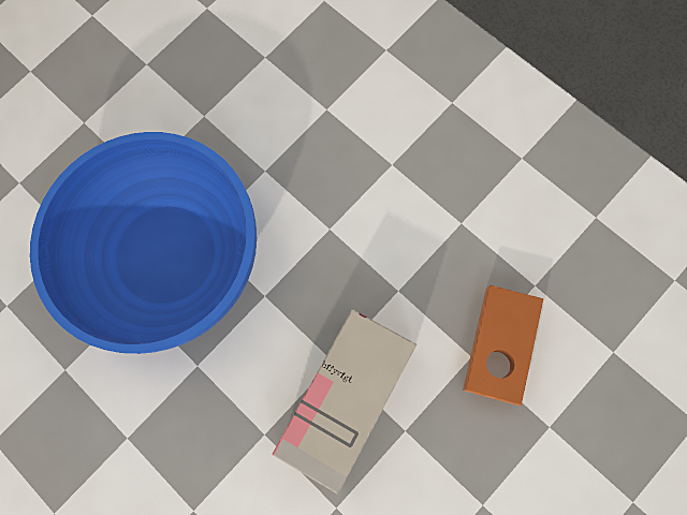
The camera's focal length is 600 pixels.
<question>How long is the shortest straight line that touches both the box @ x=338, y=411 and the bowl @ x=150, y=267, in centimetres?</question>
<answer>5.7 centimeters</answer>
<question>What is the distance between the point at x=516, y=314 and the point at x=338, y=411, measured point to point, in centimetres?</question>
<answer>11.4 centimeters</answer>
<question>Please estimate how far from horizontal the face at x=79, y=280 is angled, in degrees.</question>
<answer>46 degrees</answer>
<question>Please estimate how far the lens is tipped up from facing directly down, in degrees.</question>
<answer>14 degrees</answer>
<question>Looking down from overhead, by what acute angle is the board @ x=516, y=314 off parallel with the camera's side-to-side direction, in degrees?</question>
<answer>74 degrees</answer>
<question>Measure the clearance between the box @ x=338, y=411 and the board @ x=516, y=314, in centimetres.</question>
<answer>3.2 centimeters</answer>
